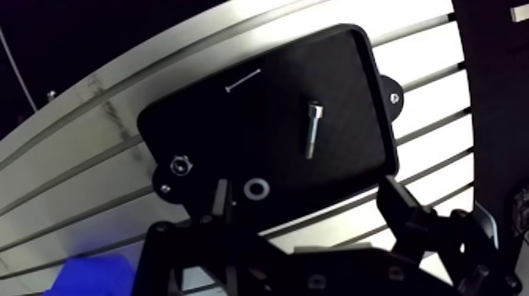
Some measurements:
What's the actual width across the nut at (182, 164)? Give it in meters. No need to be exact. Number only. 0.02
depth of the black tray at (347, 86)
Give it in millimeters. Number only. 241
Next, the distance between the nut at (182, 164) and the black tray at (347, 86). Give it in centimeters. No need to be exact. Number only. 16
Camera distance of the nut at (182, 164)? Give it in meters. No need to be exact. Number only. 0.26
